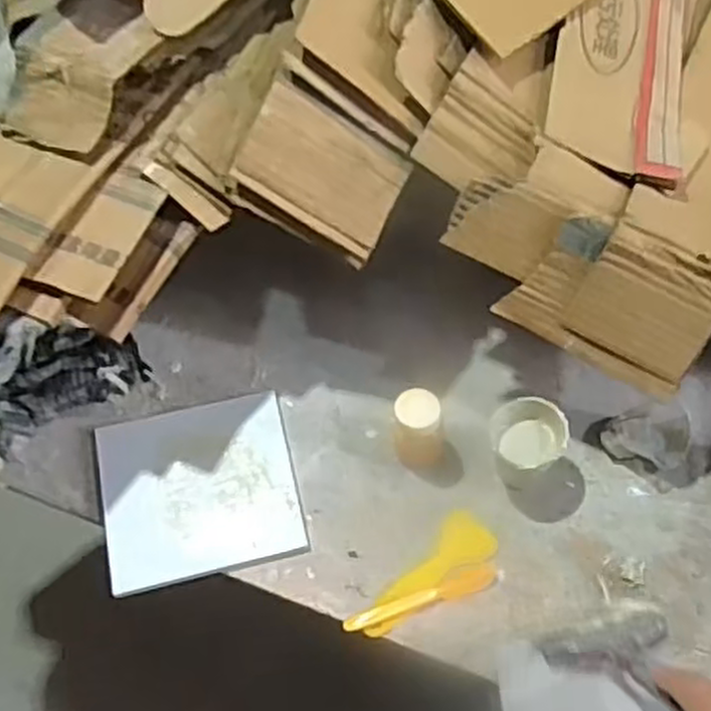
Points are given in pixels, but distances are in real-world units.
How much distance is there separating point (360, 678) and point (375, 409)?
113.9cm

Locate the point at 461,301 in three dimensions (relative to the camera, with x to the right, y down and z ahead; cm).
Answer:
(10.0, -4.7, 72.1)

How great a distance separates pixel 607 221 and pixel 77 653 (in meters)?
1.21

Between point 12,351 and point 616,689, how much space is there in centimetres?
56.4

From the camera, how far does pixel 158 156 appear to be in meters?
0.59

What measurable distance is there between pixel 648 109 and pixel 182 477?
0.46 m

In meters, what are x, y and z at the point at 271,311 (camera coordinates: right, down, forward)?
(-0.073, -0.036, 0.753)

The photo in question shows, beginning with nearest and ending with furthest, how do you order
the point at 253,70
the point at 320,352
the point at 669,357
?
the point at 669,357 < the point at 253,70 < the point at 320,352

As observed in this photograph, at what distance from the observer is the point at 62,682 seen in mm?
1351

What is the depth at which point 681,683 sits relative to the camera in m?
0.41

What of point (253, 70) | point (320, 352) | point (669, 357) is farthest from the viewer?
point (320, 352)

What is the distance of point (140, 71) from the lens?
1.954 ft

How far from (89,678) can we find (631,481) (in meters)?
1.07

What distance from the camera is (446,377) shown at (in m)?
0.74

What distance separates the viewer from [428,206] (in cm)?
71.2

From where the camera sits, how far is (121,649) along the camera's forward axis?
1.33 meters

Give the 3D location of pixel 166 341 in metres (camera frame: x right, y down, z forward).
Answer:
(-0.164, -0.006, 0.750)

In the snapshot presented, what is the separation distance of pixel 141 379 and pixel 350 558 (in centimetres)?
24.6

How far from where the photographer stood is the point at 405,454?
0.66m

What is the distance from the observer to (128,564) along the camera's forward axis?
0.63 meters

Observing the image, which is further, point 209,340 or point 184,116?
point 209,340
